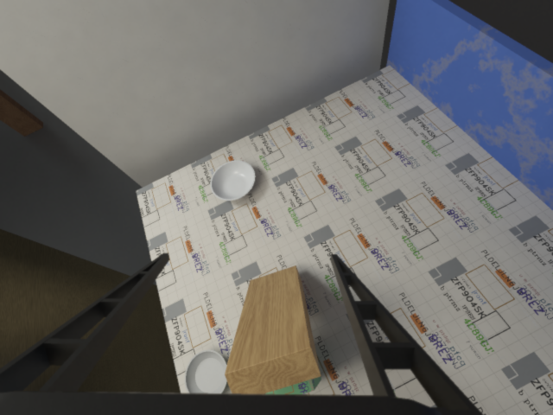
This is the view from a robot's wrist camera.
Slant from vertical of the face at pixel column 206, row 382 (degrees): 90°
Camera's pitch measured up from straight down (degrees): 29°
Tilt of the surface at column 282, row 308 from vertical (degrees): 35°
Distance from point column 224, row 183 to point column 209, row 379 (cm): 39.3 cm
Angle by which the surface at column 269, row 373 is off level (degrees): 35°
